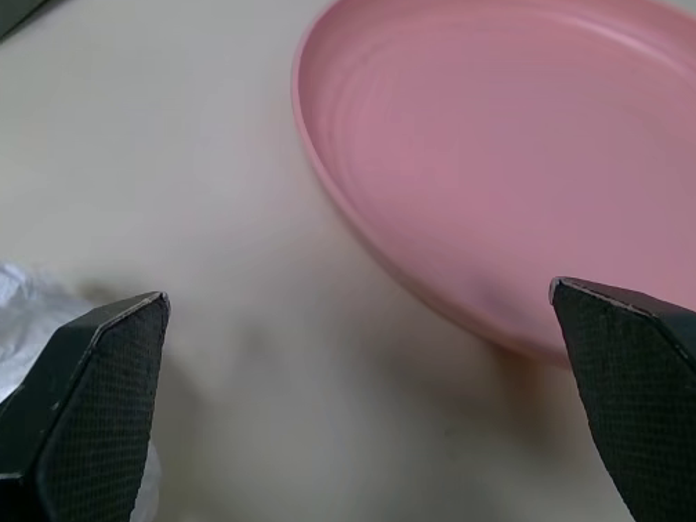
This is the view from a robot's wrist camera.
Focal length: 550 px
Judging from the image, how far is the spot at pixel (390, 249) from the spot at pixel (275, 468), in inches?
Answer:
2.7 inches
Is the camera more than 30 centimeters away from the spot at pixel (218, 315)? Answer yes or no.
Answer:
no
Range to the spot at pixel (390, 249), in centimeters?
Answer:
15.9 centimeters
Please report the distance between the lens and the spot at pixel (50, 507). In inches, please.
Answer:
2.2 inches
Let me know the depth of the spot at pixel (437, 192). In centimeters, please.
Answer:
18.2 centimeters
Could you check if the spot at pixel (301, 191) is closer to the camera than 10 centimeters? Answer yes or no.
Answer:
no
